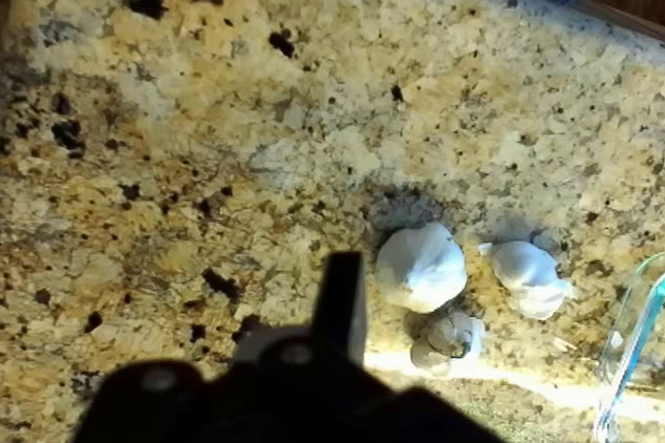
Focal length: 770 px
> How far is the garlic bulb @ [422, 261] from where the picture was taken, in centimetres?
50.4 cm or so.
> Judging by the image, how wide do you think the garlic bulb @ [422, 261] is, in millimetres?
It's about 60 mm across.
